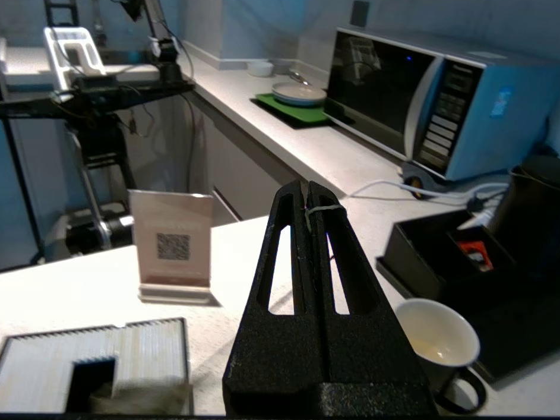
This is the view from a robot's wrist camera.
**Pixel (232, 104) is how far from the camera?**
132.6 cm

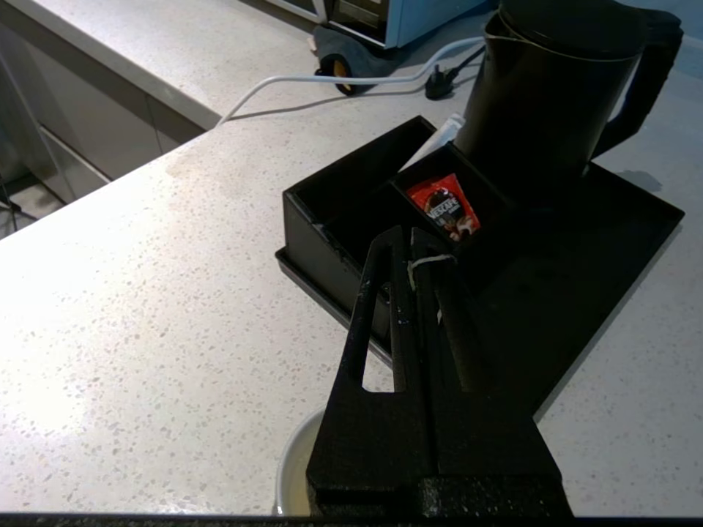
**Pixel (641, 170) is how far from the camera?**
55.0 cm

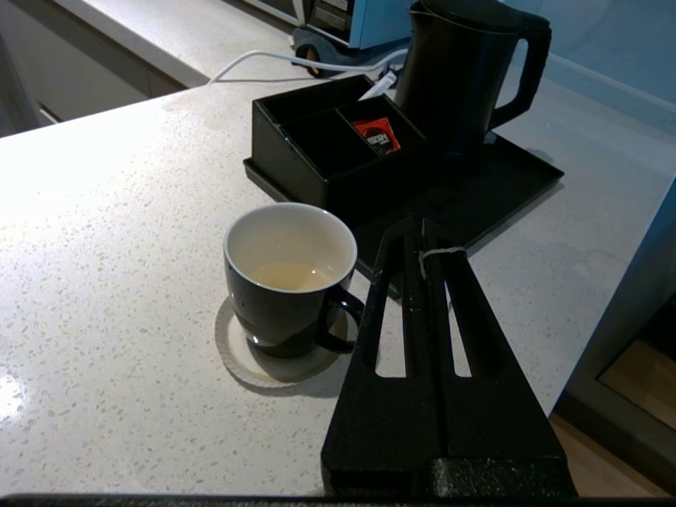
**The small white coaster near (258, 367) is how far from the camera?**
36.0 cm

